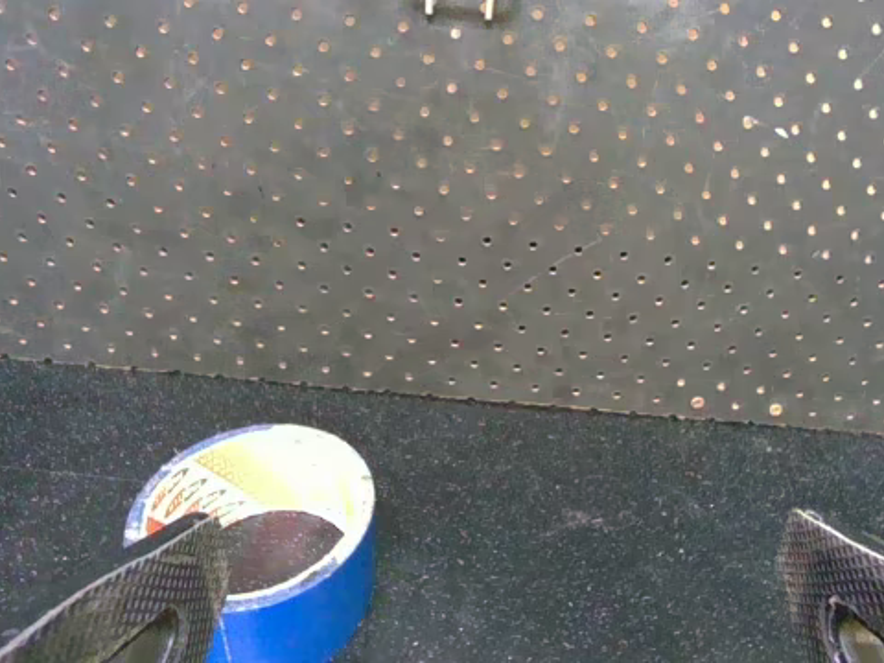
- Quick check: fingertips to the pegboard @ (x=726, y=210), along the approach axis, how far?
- approximately 0.251 m
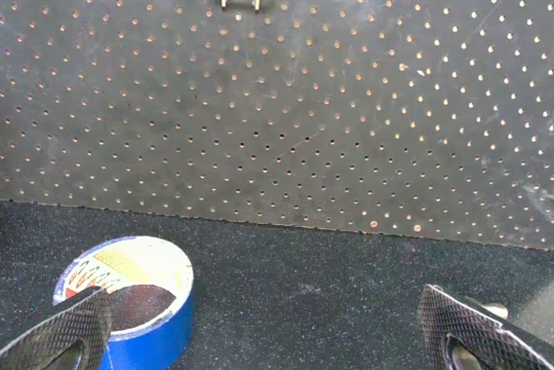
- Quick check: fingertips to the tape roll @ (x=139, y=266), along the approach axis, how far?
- approximately 0.139 m
